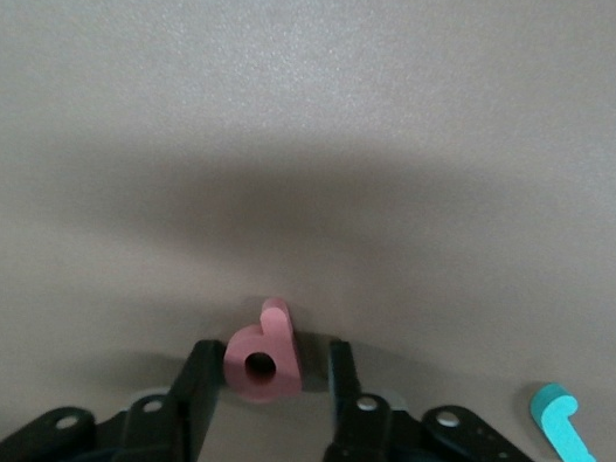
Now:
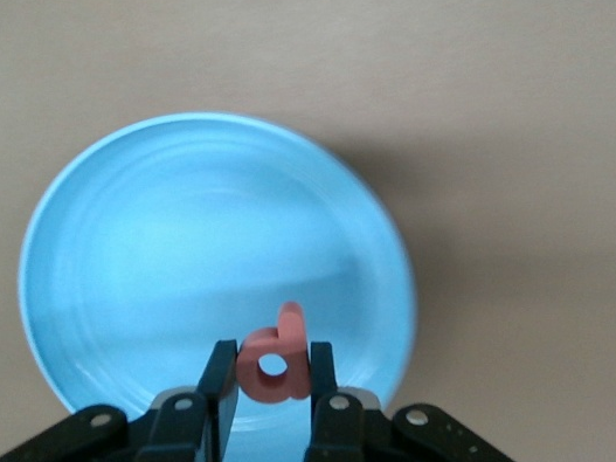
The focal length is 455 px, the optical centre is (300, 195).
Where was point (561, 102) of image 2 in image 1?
[41, 189]
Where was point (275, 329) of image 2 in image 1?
moved
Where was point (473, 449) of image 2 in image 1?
on the gripper
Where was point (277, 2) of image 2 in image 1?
out of view
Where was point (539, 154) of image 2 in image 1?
out of view
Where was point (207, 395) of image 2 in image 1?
on the gripper
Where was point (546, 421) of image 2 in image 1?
out of view
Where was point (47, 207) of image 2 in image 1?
out of view
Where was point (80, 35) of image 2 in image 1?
out of view
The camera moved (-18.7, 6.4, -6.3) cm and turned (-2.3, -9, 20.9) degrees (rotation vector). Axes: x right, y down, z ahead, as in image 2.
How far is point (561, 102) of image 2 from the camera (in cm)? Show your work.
Match in image 1: (41, 189)
Lens distortion: small
Corrected for the turn = (41, 189) rotated by (2.3, 9, -20.9) degrees = (138, 246)
Shift in x = 138 - 561 = -423 px
Pixels from centre = 138 - 300 = -162 px
Depth = (focal length * move right - pixels from centre * move ahead) / shift = (455 * (-18.7) - (-162) * (-6.3)) / (-423) = (-8508.5 - 1020.6) / (-423) = -9529.1 / (-423) = 22.5 cm
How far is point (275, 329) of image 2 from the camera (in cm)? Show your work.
Match in image 1: it moved, so can't triangulate
Depth by eye ~ 15.6 cm
